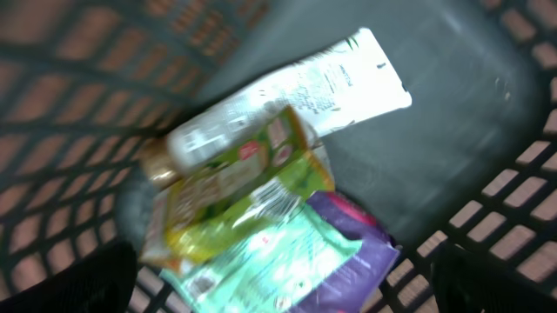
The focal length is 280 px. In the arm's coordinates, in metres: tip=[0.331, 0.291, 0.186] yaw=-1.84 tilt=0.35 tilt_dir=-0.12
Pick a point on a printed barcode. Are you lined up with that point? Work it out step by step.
Printed barcode: at (275, 201)
Going straight down, the gripper lands at: (284, 201)
Offset right in the image ≈ -0.005 m
Offset up in the image ≈ 0.000 m
Image right, in the arm's axes = (cos(yaw), sin(yaw)) = (cos(-1.84), sin(-1.84)) = (-0.266, -0.964)
Image up, in the arm's axes = (-sin(yaw), cos(yaw)) = (0.964, -0.266)
Move = offset right · image right + offset up · image up = -0.005 · (-0.266, -0.964) + 0.000 · (0.964, -0.266) = (0.001, 0.005) m
Target = tip + move = (0.331, 0.291) + (0.001, 0.005) = (0.332, 0.296) m
Distance to move = √(0.001² + 0.005²) = 0.005 m
Lined up (within 0.02 m)? 0.005 < 0.02, so yes
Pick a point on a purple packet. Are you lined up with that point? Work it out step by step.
Purple packet: at (339, 296)
Going straight down, the gripper lands at: (284, 201)
Offset right in the image ≈ 0.041 m
Offset up in the image ≈ -0.080 m
Image right, in the arm's axes = (cos(yaw), sin(yaw)) = (cos(-1.84), sin(-1.84)) = (-0.266, -0.964)
Image up, in the arm's axes = (-sin(yaw), cos(yaw)) = (0.964, -0.266)
Move = offset right · image right + offset up · image up = 0.041 · (-0.266, -0.964) + (-0.080) · (0.964, -0.266) = (-0.088, -0.018) m
Target = tip + move = (0.331, 0.291) + (-0.088, -0.018) = (0.243, 0.273) m
Distance to move = √((-0.088)² + (-0.018)²) = 0.090 m
Lined up (within 0.02 m)? 0.090 ≥ 0.02, so no
